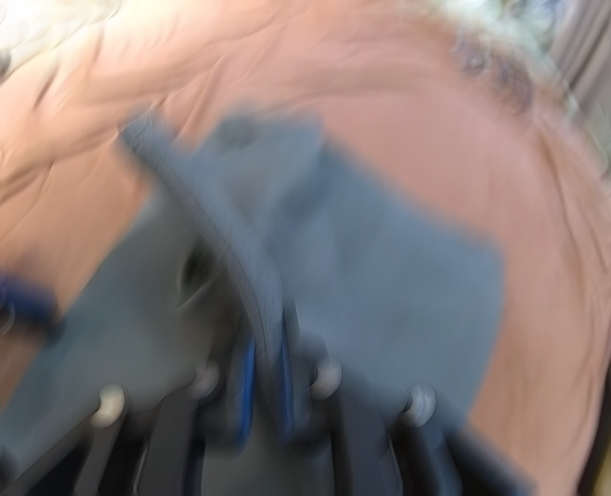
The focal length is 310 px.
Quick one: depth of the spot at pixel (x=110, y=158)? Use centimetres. 27.5
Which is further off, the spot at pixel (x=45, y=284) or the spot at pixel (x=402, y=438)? spot at pixel (x=45, y=284)
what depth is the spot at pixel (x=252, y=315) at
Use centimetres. 10.5
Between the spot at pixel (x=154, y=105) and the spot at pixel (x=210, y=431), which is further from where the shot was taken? spot at pixel (x=154, y=105)
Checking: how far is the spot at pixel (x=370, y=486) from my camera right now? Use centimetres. 4.6
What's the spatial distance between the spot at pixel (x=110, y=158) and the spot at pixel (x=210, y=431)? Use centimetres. 30.5
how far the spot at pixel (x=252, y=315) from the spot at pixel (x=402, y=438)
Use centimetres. 6.2
